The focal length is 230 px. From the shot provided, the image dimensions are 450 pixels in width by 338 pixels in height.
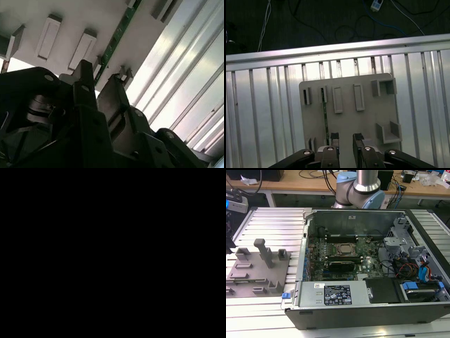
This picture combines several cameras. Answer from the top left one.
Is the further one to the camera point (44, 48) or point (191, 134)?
point (191, 134)

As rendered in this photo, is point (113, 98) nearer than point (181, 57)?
Yes

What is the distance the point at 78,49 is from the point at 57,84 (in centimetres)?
18.2

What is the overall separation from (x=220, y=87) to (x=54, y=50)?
0.807ft

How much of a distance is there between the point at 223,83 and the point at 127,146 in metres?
0.287

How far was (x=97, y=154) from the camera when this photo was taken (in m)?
0.073

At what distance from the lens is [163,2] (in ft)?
0.865

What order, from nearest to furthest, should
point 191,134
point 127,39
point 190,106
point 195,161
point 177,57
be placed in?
1. point 195,161
2. point 127,39
3. point 177,57
4. point 190,106
5. point 191,134

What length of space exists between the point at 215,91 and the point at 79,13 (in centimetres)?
22.9

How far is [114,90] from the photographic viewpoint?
14.2cm

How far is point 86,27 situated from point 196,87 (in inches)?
7.20

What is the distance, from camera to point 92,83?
0.417ft

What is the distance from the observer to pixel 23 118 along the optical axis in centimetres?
9.9

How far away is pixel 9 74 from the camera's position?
9.4cm

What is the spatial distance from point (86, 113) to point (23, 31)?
22.8 cm

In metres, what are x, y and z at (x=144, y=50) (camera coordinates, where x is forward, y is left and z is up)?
(0.306, -0.042, 0.043)

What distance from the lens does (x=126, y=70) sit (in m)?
0.318

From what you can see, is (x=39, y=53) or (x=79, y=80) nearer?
(x=79, y=80)

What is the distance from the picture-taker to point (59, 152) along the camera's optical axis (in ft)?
0.248

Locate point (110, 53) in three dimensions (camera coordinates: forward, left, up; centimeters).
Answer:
(28.8, 0.3, 3.9)

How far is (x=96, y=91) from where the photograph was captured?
1.090ft

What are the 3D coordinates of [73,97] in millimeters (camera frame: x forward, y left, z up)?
(107, 18, -6)

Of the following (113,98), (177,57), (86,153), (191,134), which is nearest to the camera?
(86,153)
